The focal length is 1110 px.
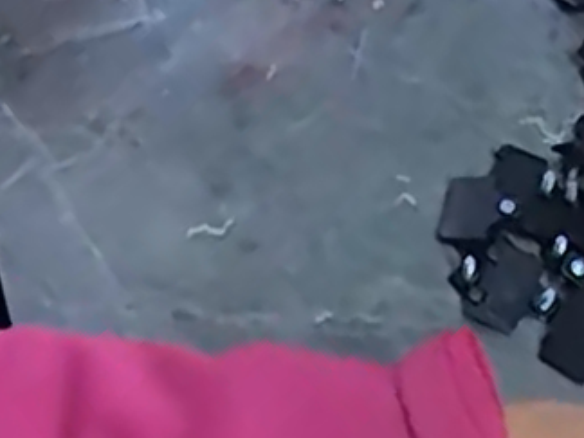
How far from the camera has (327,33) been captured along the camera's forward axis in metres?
0.387

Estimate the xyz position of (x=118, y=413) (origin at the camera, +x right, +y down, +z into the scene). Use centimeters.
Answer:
(-3.6, 4.0, 23.7)

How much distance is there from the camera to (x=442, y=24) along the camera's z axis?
38.8 cm

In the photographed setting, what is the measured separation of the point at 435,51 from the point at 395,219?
0.240ft

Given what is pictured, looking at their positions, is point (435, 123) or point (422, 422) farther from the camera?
point (435, 123)

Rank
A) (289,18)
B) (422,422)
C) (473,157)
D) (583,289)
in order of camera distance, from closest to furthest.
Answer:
(422,422) → (583,289) → (473,157) → (289,18)

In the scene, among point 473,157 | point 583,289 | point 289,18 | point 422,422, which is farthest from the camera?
point 289,18

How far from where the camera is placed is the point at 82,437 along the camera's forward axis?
9.36 inches

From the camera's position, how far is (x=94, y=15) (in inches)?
15.57

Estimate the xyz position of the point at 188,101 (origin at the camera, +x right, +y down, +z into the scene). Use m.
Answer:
(-0.035, -0.039, 0.373)

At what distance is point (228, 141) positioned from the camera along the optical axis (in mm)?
359

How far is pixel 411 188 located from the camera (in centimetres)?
34.5

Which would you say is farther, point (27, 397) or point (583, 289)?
point (583, 289)

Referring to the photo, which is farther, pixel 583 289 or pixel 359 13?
pixel 359 13

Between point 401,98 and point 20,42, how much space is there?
0.134m

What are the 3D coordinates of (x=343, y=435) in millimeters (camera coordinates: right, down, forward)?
(10, 43, 225)

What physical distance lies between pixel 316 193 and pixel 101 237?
0.067 metres

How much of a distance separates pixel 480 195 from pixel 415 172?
2.3 cm

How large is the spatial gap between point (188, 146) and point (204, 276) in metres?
0.050

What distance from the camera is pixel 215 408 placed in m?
0.233

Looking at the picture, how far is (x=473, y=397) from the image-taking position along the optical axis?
0.739ft

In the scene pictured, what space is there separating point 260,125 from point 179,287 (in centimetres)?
6.6

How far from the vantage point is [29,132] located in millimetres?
365
